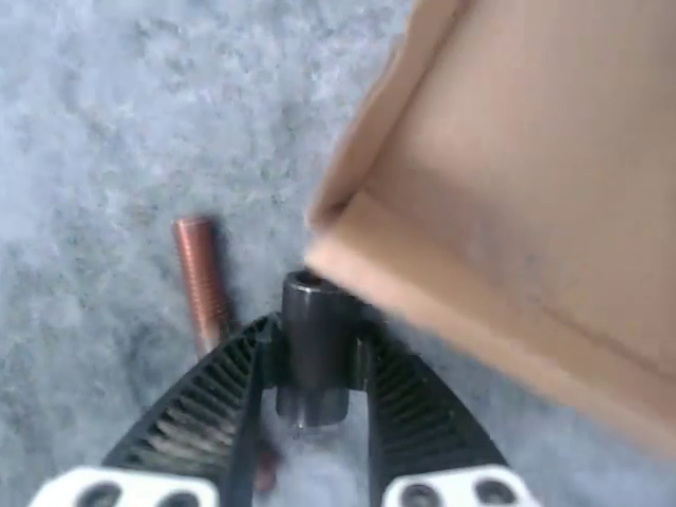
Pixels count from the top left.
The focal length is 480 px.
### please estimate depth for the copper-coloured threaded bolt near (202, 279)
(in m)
0.130 m.

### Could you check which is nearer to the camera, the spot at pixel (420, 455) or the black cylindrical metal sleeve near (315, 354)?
The spot at pixel (420, 455).

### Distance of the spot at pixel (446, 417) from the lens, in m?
0.093 m.

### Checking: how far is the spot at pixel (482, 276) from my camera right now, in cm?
12.6 cm.

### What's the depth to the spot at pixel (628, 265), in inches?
4.8 in.

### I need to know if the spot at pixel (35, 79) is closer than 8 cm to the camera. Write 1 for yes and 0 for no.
0

